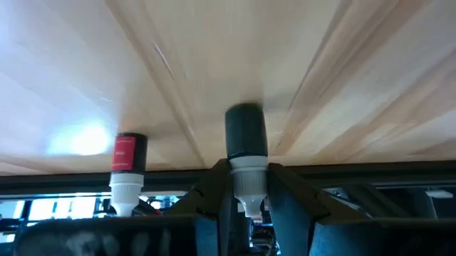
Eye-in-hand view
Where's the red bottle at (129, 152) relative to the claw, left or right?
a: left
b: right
a
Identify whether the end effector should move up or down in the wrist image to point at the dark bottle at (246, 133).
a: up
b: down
a
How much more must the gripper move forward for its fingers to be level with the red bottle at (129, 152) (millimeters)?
23 mm.
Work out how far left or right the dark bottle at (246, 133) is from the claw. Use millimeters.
Left by 3 mm.
